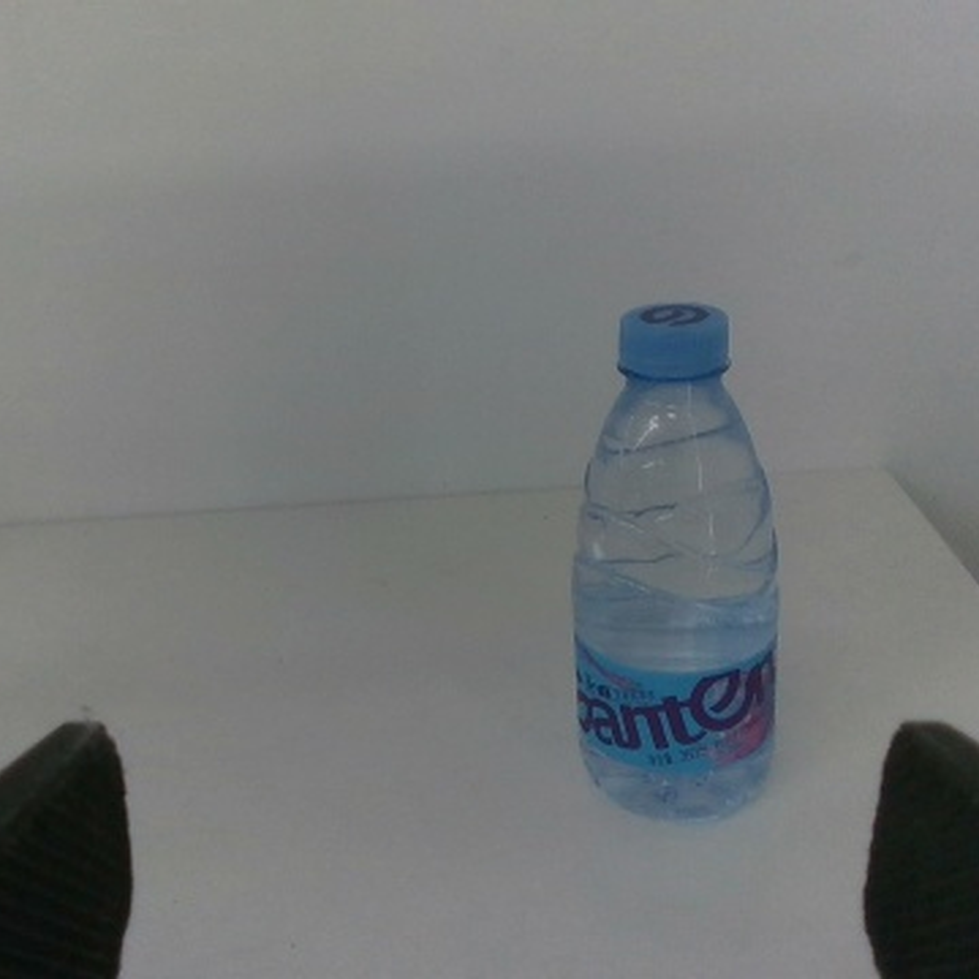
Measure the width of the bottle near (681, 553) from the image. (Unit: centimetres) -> 6.2 centimeters
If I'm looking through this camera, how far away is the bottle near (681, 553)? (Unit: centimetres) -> 36.8 centimeters
